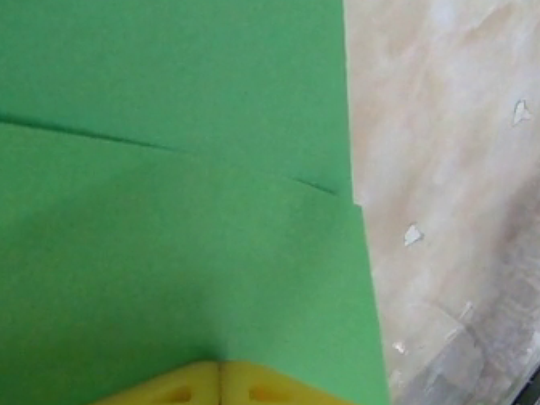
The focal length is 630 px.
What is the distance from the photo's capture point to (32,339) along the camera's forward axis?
0.208 ft

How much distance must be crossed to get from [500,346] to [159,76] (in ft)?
0.903

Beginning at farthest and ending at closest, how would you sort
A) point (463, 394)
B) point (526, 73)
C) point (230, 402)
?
point (463, 394) → point (526, 73) → point (230, 402)

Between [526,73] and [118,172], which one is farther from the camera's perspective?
[526,73]

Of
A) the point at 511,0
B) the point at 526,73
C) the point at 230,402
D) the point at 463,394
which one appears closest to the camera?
the point at 230,402

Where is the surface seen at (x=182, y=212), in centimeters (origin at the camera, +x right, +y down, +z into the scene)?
(-1.0, 0.1, 7.3)

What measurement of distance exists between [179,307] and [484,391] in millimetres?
273

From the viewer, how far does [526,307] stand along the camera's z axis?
30.7 cm

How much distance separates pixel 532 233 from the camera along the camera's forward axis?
0.249 metres

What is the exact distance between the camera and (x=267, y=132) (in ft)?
0.263

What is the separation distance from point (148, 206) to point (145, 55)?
1.7 centimetres

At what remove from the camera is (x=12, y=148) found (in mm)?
53

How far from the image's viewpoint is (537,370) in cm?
46.5

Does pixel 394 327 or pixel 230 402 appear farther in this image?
pixel 394 327

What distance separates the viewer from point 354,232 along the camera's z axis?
0.341ft

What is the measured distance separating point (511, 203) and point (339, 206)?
0.392 ft

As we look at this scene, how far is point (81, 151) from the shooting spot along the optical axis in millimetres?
58

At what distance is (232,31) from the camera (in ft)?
0.218

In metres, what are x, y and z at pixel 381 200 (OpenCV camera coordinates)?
(0.021, -0.001, 0.120)

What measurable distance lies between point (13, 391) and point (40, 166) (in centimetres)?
2.5

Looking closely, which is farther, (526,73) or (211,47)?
(526,73)

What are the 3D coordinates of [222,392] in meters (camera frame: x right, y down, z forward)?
(-0.006, 0.024, 0.080)
